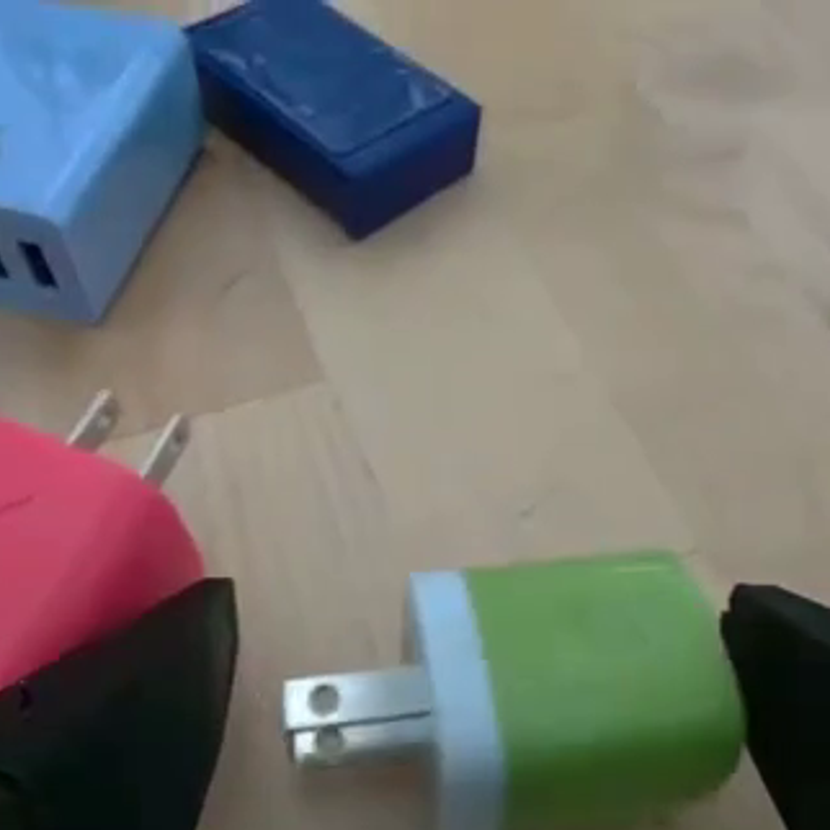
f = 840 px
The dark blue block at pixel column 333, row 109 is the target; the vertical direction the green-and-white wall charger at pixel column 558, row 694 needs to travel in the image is up.
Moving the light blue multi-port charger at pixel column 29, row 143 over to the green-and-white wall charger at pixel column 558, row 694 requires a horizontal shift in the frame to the right.
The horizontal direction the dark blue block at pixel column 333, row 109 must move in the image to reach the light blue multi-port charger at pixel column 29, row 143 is left.
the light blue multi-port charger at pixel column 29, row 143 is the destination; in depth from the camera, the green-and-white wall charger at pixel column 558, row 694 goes farther
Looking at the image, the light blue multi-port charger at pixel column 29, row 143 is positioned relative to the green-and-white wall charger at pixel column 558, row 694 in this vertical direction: up.
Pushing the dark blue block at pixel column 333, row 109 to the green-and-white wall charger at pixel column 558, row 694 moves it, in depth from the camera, closer
